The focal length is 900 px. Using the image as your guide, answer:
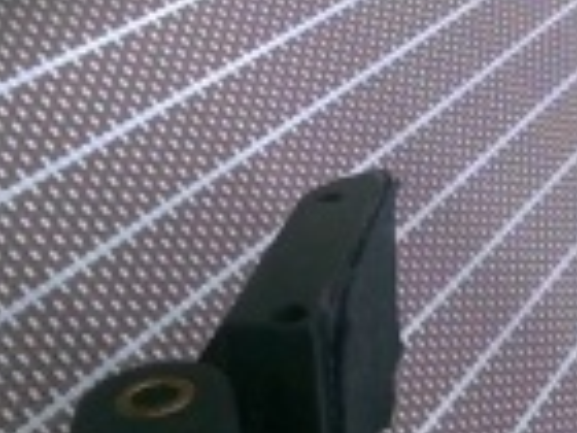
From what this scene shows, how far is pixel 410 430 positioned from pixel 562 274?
4.8 centimetres

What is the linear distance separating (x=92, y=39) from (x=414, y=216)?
0.057 meters

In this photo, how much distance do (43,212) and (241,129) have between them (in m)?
0.033

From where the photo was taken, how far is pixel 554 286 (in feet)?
0.534

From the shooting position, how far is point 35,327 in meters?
0.123

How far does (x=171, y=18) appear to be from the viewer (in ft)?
0.490

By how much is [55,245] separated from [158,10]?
4.3cm

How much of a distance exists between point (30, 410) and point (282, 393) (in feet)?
0.176

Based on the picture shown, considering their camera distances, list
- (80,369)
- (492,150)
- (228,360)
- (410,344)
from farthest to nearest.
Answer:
(492,150)
(410,344)
(80,369)
(228,360)

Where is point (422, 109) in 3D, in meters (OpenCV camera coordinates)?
(0.025, -0.020, 0.165)

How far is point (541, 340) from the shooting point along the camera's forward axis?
157 mm

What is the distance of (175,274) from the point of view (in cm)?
13.3

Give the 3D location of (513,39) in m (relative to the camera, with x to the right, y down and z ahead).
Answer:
(0.047, -0.037, 0.184)

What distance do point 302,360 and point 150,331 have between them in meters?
0.058

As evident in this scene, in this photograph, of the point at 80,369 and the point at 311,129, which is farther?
the point at 311,129

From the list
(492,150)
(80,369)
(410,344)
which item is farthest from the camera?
(492,150)

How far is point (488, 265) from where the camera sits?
6.22 inches

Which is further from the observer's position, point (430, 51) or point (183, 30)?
point (430, 51)

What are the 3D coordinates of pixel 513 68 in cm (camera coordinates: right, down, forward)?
(4.6, -3.1, 18.0)

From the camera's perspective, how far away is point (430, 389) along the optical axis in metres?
0.143

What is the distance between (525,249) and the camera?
163 mm

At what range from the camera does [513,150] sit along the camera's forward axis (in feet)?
0.563

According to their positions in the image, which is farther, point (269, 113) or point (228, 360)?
point (269, 113)
